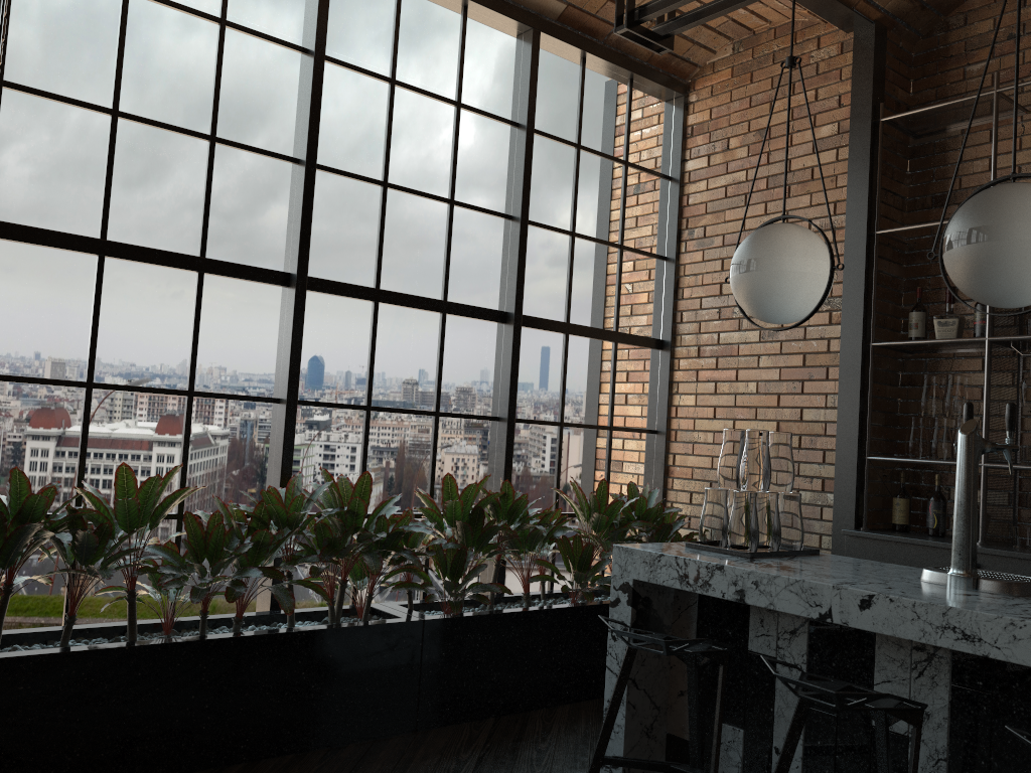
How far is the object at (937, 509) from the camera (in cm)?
429.8
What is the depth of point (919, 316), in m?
4.47
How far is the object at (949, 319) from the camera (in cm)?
434.4
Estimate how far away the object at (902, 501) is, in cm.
446.7
